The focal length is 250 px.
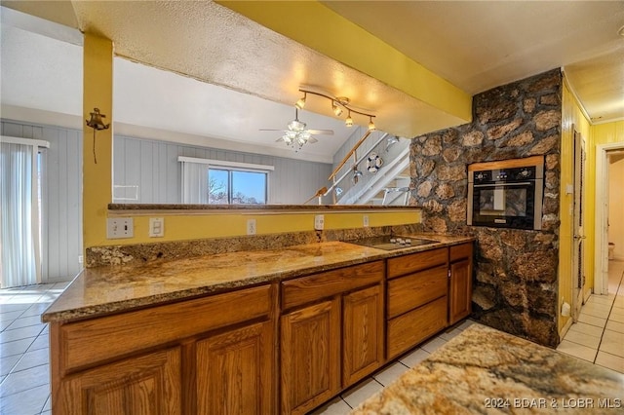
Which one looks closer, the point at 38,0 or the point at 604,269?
the point at 38,0

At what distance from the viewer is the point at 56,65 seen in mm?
3291

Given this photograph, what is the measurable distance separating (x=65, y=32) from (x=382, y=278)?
2.29 meters

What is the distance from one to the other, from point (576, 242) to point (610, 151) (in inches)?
68.5

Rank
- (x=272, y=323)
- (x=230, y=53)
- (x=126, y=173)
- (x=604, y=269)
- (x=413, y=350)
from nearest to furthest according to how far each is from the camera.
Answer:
(x=272, y=323) → (x=230, y=53) → (x=413, y=350) → (x=604, y=269) → (x=126, y=173)

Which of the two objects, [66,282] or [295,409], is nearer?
[295,409]

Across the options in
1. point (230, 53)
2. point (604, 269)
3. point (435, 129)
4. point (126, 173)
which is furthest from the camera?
point (126, 173)

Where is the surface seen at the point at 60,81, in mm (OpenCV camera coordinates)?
(-3486, -1753, 3523)

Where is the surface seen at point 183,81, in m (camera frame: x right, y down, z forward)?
(-2.07, -2.04, 4.10)

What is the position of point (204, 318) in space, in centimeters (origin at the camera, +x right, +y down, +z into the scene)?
(-44, 45, 104)

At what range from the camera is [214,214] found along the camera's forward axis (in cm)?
167

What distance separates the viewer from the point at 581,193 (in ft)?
9.07

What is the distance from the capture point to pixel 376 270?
1673 mm

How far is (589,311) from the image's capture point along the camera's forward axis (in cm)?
290

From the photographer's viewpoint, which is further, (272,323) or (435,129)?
(435,129)

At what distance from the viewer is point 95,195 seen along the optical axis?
4.50 feet

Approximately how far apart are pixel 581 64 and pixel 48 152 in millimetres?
6503

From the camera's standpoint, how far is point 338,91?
1.98m

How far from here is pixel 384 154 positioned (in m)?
4.89

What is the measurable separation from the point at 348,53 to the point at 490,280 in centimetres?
246

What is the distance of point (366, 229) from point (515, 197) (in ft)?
4.58

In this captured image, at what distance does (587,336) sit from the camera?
236 centimetres

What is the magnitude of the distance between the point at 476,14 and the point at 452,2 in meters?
0.21
